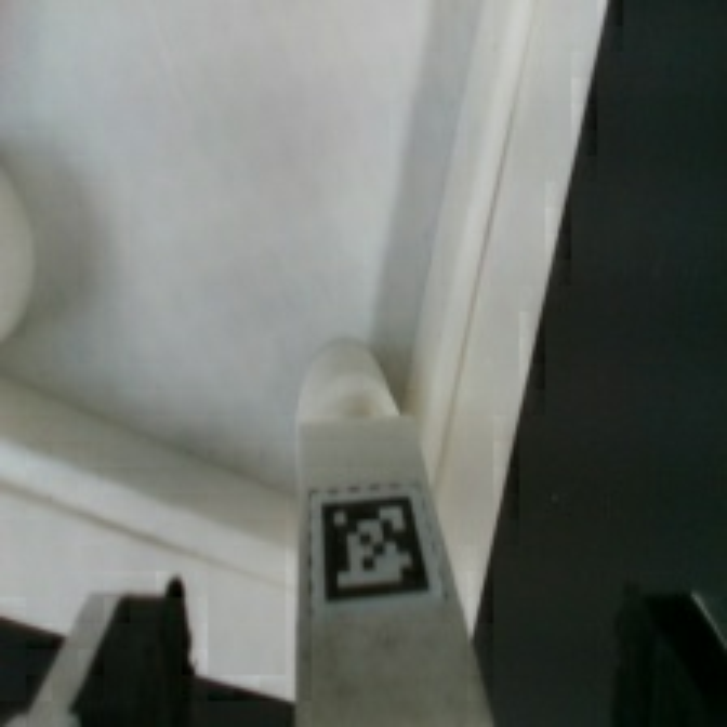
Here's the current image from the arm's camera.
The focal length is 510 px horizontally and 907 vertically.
Input: What depth would a depth sensor at the camera report for the spot at column 37, row 355 (mm)?
Output: 156mm.
Input: Estimate how far from the lens the spot at column 589, row 391 is. [mm]
Output: 195mm.
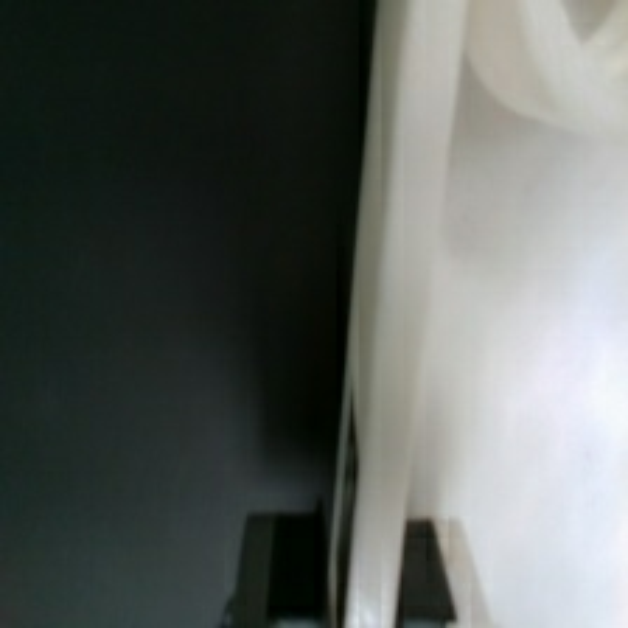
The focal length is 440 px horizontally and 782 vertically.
Input: What depth would a depth sensor at the camera report for the spot at column 96, row 413 (mm)?
Output: 97mm.
Input: Estimate how far from the lens the spot at column 262, row 332 is. [mm]
Output: 93mm.
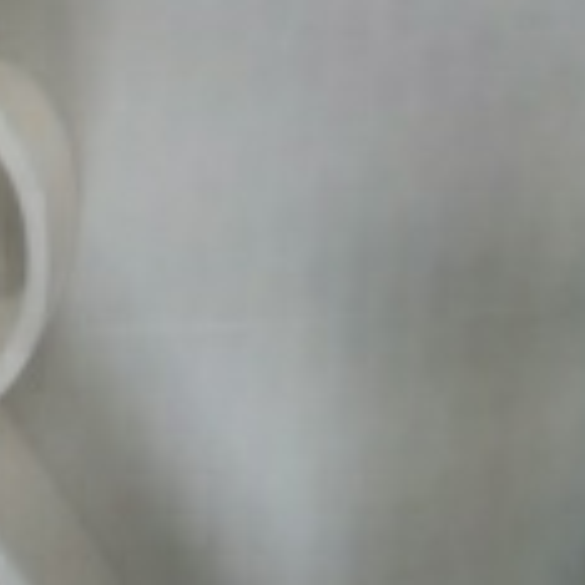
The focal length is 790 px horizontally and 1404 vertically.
Input: What depth would a depth sensor at the camera report for the spot at column 491, row 310 (mm)?
Output: 175mm.
Input: Estimate how far from the lens the spot at column 57, row 295 is. [mm]
Output: 156mm.
